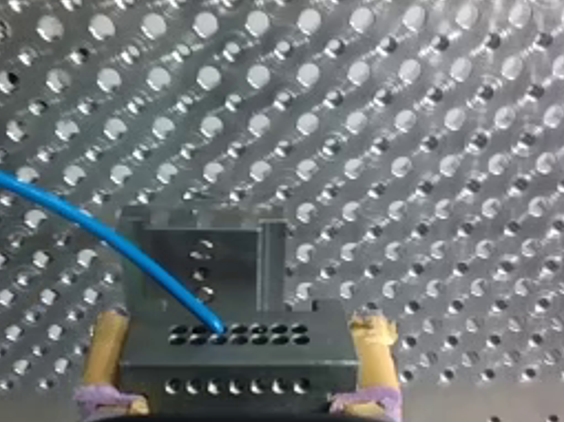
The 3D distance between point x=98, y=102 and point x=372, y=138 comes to 11 cm.
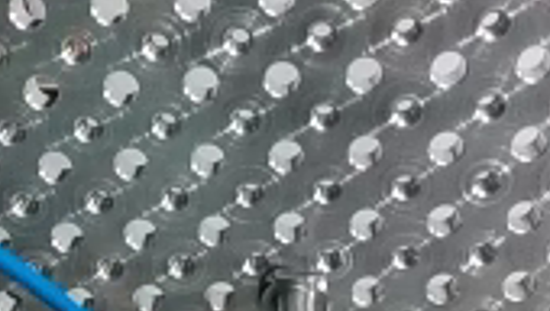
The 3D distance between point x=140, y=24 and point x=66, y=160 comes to 4 cm.
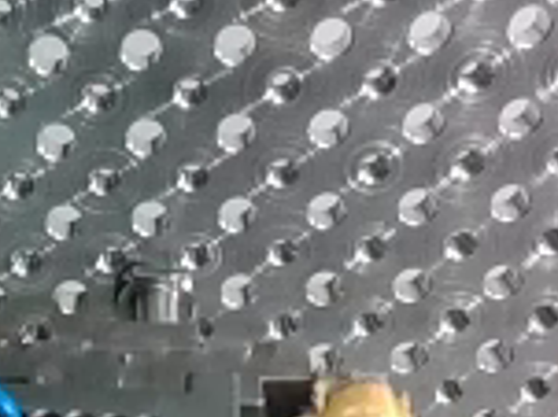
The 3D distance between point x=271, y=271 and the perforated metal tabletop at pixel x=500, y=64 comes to 7 cm.
